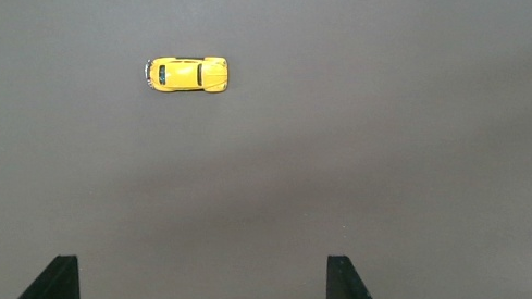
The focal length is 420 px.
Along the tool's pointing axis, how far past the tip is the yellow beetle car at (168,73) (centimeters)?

41.0 centimeters.

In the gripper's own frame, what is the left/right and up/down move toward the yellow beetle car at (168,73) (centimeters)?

Left: 7.5 centimeters, up: 6.9 centimeters.

